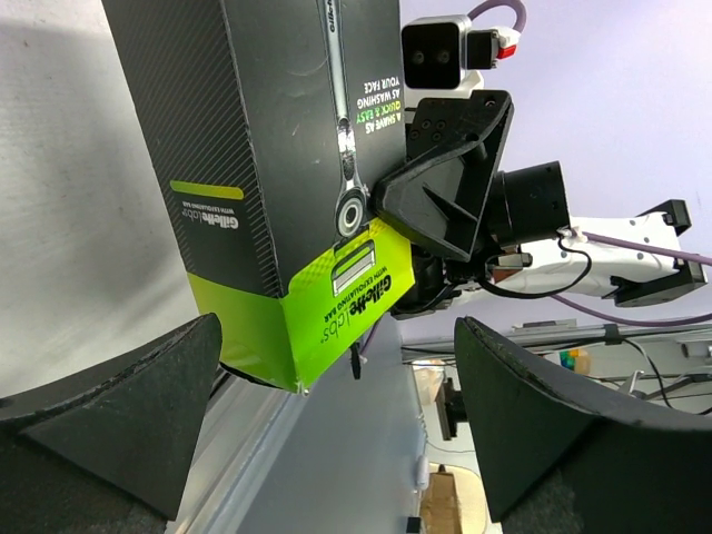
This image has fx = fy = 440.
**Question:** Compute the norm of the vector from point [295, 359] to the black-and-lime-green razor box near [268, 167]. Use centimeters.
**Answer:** About 7.0 centimetres apart.

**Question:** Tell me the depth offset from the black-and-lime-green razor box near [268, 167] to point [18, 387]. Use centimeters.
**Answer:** Roughly 5.5 centimetres farther from the camera.

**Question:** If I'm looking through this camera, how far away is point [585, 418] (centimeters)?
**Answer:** Somewhere near 6.7 centimetres.

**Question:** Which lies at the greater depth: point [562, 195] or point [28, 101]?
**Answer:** Farther: point [562, 195]

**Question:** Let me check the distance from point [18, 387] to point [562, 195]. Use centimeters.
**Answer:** It's about 34.3 centimetres.

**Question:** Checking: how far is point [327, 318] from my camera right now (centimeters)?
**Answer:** Somewhere near 17.4 centimetres.

